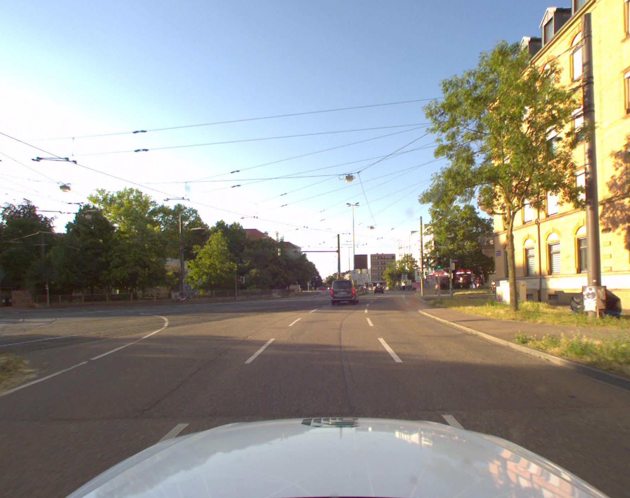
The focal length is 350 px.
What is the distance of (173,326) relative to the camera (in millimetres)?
12974

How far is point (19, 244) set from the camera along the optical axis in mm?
42395

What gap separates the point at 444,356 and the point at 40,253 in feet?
158

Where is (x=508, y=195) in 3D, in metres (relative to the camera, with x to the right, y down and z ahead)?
(7.50, -1.99, 13.43)

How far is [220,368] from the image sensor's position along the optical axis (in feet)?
20.4

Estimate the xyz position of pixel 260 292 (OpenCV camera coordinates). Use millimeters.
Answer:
(-8957, 7170, 56935)

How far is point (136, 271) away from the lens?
140ft

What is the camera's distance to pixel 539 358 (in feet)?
21.4

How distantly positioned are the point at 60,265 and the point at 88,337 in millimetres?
32710

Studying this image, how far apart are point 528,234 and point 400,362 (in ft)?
69.1

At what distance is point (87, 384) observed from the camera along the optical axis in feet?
17.9

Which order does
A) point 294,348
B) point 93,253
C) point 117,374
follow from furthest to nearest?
point 93,253 → point 294,348 → point 117,374

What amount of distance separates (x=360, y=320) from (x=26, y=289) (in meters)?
43.2

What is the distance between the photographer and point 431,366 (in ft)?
19.7

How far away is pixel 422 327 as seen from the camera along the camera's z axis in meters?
11.3

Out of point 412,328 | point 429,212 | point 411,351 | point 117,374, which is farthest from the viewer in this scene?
point 429,212

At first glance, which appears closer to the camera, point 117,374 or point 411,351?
point 117,374

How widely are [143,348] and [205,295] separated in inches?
1485

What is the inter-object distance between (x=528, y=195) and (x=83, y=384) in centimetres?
1711

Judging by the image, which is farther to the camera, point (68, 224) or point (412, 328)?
point (68, 224)

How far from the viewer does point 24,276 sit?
121 feet

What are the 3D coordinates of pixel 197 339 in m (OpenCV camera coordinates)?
(-3.29, 2.53, 9.66)

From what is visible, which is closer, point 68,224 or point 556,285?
point 556,285
